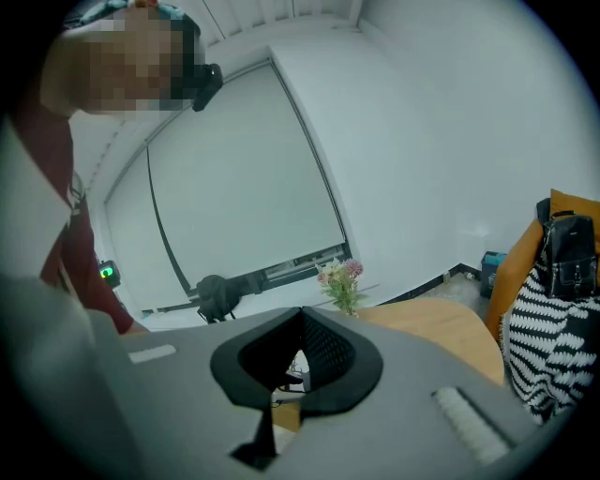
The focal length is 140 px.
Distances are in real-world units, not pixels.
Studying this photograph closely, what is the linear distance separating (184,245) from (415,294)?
84.44 inches

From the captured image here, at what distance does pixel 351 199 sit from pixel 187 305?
1949mm

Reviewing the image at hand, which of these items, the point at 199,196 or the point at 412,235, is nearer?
the point at 412,235

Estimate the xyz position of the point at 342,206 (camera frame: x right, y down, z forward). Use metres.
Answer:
(0.276, -0.207, 0.893)

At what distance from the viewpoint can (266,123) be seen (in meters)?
0.932

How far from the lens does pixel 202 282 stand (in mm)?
1075

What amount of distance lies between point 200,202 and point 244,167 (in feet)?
1.660

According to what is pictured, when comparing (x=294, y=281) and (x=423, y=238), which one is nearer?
(x=423, y=238)

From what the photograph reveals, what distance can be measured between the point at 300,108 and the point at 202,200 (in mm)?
1090

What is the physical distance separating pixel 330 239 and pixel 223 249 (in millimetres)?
901

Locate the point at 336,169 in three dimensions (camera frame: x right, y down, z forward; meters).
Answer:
(0.218, -0.424, 0.804)

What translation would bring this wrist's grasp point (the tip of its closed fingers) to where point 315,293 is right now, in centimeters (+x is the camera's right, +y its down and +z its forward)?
(12.5, 38.7, 96.5)

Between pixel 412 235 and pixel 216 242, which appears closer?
pixel 412 235

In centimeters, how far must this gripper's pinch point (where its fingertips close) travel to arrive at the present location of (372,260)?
93.8

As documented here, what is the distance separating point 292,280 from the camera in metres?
1.285

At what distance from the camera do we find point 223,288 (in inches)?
41.37

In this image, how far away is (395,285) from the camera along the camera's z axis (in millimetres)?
923

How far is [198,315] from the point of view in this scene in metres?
1.172

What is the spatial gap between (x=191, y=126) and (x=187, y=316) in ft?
6.503

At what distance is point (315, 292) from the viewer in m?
1.081

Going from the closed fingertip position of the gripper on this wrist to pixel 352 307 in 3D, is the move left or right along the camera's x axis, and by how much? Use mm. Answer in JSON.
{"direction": "right", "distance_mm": 169}

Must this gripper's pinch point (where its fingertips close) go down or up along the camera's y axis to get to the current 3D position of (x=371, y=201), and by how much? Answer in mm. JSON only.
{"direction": "up", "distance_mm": 288}

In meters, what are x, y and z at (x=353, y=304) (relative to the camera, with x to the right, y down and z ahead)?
(0.168, 0.208, 0.407)

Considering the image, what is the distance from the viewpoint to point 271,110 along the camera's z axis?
0.909m

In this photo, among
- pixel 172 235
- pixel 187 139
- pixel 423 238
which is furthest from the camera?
pixel 172 235

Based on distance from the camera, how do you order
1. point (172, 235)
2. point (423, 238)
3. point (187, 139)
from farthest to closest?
point (172, 235)
point (187, 139)
point (423, 238)

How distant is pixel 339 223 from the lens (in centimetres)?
105.1
